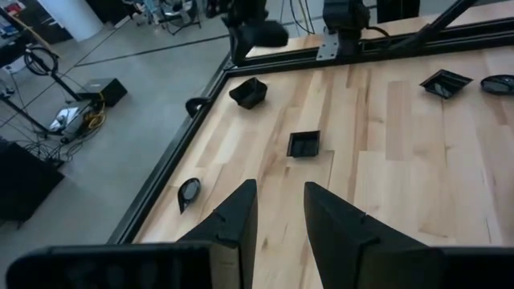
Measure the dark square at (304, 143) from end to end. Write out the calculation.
Real size ≈ 6.0 cm
Opposite edges: (288, 145), (319, 143)
Size in the image = sqrt((319 - 288)^2 + (145 - 143)^2) = 31 px
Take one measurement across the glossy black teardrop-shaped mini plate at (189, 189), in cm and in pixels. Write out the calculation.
Real size ≈ 6.0 cm
Opposite edges: (178, 202), (199, 181)
Size in the image = sqrt((199 - 178)^2 + (202 - 181)^2) = 30 px
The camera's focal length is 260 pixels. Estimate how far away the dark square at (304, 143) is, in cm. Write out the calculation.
Depth = focal length * real size / size in the image = 260 * 6.0 / 31 = 50.3 cm
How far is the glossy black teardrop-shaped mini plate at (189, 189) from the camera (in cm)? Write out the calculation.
Depth = focal length * real size / size in the image = 260 * 6.0 / 30 = 52.0 cm
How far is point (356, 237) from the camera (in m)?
0.063
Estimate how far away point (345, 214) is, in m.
0.075
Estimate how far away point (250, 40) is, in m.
0.375
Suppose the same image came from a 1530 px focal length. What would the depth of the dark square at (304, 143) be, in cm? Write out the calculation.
Depth = focal length * real size / size in the image = 1530 * 6.0 / 31 = 296.1 cm
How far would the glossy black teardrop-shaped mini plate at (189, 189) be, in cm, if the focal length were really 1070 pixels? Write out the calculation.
Depth = focal length * real size / size in the image = 1070 * 6.0 / 30 = 214.0 cm
